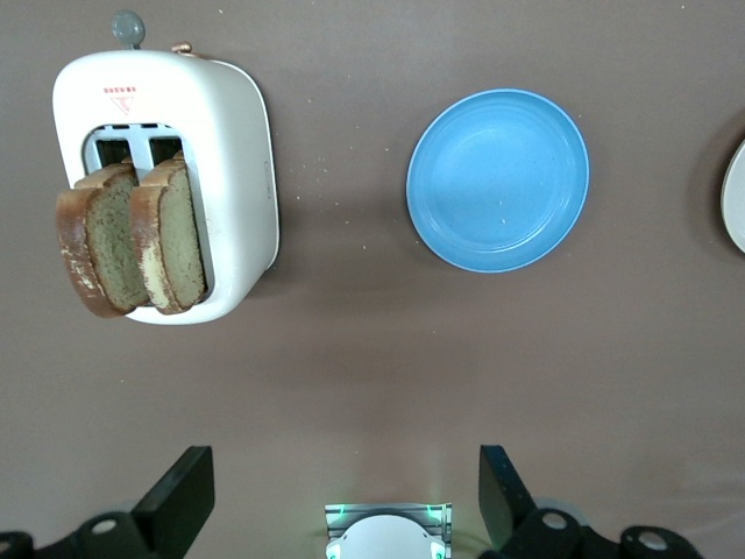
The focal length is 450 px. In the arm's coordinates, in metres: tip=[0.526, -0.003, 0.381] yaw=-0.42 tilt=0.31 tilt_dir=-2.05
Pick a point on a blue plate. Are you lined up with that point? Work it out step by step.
Blue plate: pixel (497, 183)
Where the gripper would land: (372, 206)
Offset right in the image ≈ 0.141 m
Offset up in the image ≈ 0.025 m
Image right, in the arm's axes = (cos(yaw), sin(yaw)) = (cos(-0.42), sin(-0.42)) = (0.913, -0.408)
Image up, in the arm's axes = (-sin(yaw), cos(yaw)) = (0.408, 0.913)
Move = offset right · image right + offset up · image up = 0.141 · (0.913, -0.408) + 0.025 · (0.408, 0.913) = (0.139, -0.035) m
Target = tip + move = (0.526, -0.003) + (0.139, -0.035) = (0.665, -0.038) m
Distance to move = √(0.139² + (-0.035)²) = 0.143 m
Lined up (within 0.02 m)? 0.143 ≥ 0.02, so no
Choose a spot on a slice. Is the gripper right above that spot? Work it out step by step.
Slice: pixel (94, 238)
Where the gripper would land: (372, 206)
Offset right in the image ≈ -0.186 m
Offset up in the image ≈ 0.035 m, ignoring height (the point only appears below the landing spot because of the viewpoint)
Image right, in the arm's axes = (cos(yaw), sin(yaw)) = (cos(-0.42), sin(-0.42)) = (0.913, -0.408)
Image up, in the arm's axes = (-sin(yaw), cos(yaw)) = (0.408, 0.913)
Move = offset right · image right + offset up · image up = -0.186 · (0.913, -0.408) + 0.035 · (0.408, 0.913) = (-0.156, 0.108) m
Target = tip + move = (0.526, -0.003) + (-0.156, 0.108) = (0.370, 0.105) m
Distance to move = √((-0.156)² + 0.108²) = 0.190 m
Lined up (within 0.02 m)? 0.190 ≥ 0.02, so no
